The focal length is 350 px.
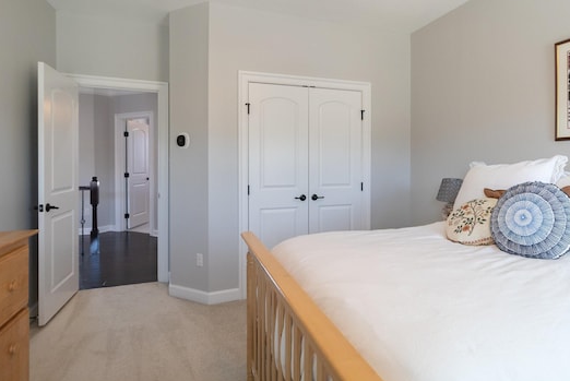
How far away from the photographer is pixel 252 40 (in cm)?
302

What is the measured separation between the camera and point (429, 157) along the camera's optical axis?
3.29m

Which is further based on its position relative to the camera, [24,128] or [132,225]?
[132,225]

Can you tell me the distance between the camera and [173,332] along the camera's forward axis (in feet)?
8.29

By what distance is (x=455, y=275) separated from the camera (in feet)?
3.81

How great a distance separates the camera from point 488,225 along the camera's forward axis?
5.32 ft

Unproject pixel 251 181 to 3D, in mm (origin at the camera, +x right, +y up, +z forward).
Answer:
(-292, 81, 3108)

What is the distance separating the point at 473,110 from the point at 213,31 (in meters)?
2.28

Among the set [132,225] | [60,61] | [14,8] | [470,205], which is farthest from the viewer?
[132,225]

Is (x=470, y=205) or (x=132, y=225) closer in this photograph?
(x=470, y=205)

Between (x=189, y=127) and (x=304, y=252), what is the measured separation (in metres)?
1.97

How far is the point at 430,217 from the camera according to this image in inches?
130

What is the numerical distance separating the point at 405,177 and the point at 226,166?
6.09 feet

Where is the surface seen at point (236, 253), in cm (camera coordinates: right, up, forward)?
(-42, -56, 311)

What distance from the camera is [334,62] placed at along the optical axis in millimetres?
3278

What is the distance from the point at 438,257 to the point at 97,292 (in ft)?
10.3

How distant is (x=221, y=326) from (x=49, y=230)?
4.84ft

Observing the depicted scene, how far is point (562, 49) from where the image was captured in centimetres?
205

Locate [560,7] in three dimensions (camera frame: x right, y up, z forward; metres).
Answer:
(1.77, 1.18, 2.06)

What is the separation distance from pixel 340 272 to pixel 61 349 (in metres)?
2.07

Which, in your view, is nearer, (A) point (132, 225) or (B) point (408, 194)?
(B) point (408, 194)

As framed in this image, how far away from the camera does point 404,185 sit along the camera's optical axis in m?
3.56

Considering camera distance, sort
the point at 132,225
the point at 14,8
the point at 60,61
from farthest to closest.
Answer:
the point at 132,225 > the point at 60,61 > the point at 14,8
